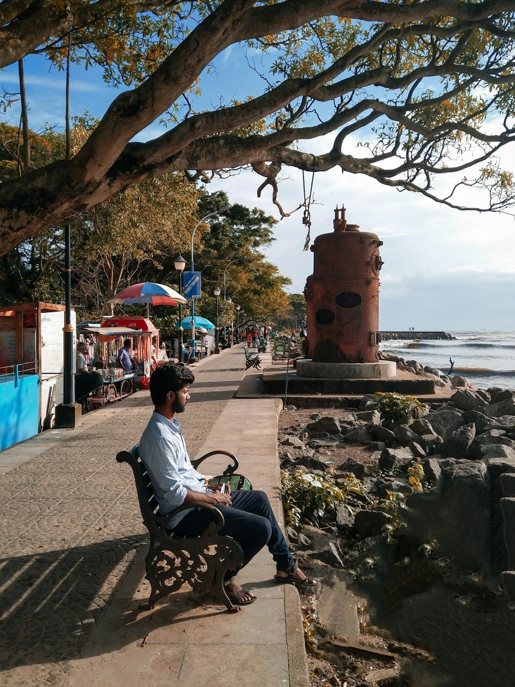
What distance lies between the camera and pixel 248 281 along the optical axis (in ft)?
181

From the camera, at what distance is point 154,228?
2242 cm

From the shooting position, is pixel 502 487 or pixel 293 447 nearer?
pixel 502 487

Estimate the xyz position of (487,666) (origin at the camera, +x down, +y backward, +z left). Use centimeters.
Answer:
(209, -393, -149)

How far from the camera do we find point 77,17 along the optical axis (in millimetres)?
6112

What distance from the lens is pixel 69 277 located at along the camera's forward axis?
11.4 metres

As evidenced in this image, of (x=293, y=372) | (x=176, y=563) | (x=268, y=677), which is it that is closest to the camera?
(x=268, y=677)

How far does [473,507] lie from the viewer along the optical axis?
576 centimetres

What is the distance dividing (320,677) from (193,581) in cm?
93

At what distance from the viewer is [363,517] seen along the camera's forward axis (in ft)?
20.1

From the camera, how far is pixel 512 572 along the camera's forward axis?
4.76 meters

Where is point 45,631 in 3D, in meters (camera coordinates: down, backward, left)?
(1.73, -3.67, 1.28)

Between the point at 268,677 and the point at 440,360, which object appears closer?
the point at 268,677

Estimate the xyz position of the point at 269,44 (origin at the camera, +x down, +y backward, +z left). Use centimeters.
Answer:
(-483, -969, -19)

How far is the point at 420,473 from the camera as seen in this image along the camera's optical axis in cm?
775

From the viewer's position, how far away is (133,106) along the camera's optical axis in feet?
16.3

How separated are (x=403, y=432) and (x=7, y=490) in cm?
635

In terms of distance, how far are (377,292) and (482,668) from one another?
12.9 metres

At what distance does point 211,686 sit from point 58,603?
150 cm

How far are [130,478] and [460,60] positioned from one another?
7.80 metres

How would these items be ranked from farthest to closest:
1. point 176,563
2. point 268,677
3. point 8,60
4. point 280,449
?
1. point 280,449
2. point 8,60
3. point 176,563
4. point 268,677

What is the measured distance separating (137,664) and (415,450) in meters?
6.88

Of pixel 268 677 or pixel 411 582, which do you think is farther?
pixel 411 582
